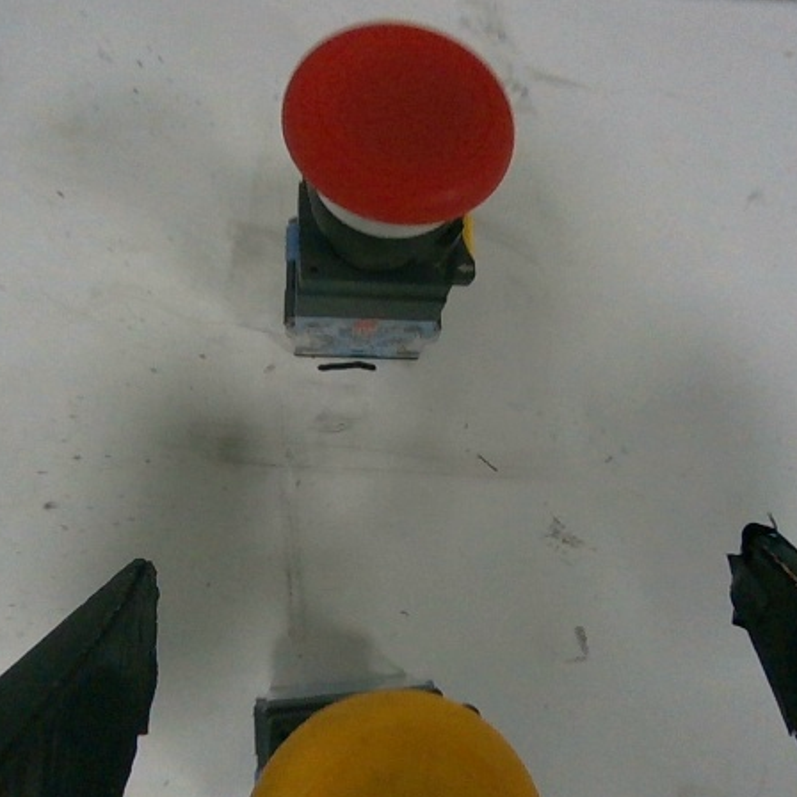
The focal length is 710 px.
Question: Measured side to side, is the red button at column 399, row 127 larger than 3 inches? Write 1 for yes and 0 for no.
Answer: 0

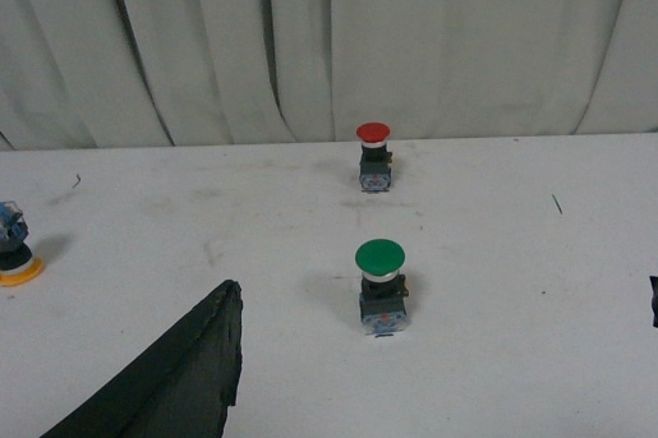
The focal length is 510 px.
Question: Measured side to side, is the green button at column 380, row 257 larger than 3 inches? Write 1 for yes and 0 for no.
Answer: 0

